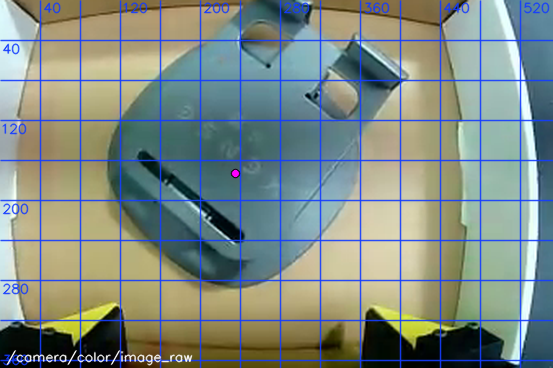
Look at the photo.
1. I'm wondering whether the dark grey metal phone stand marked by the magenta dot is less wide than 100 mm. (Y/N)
Y
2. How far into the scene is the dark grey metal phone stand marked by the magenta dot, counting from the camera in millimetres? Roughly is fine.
100 mm from the camera.
